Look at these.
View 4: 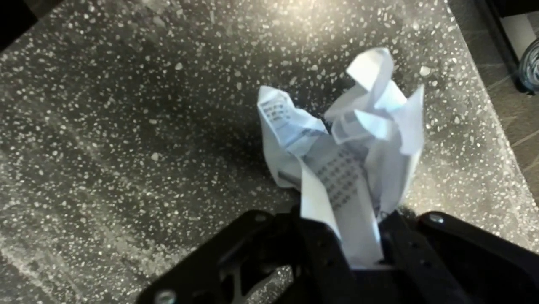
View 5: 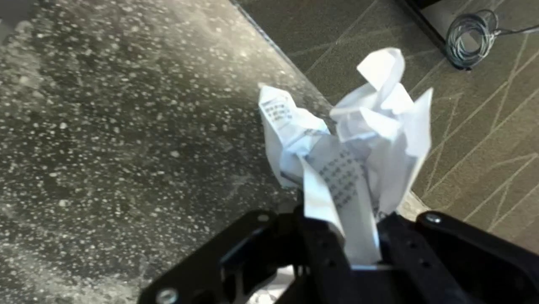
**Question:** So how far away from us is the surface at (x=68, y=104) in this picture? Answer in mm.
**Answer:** Roughly 195 millimetres.

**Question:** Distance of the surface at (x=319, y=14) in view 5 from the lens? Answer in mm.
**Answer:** About 1013 millimetres.

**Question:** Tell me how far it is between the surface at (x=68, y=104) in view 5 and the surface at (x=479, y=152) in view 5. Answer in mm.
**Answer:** My estimate is 1322 millimetres.

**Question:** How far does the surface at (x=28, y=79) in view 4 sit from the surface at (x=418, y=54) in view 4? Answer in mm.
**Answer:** It comes to 206 millimetres.

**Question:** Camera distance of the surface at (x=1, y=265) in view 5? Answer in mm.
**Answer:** Approximately 213 millimetres.

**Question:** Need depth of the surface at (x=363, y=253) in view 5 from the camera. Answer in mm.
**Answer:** I'd say 122 millimetres.

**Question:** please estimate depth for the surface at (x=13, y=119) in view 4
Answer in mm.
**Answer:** The camera is 170 millimetres from the surface at (x=13, y=119) in view 4.

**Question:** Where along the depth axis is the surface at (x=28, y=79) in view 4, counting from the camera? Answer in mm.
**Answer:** The camera is 164 millimetres from the surface at (x=28, y=79) in view 4.

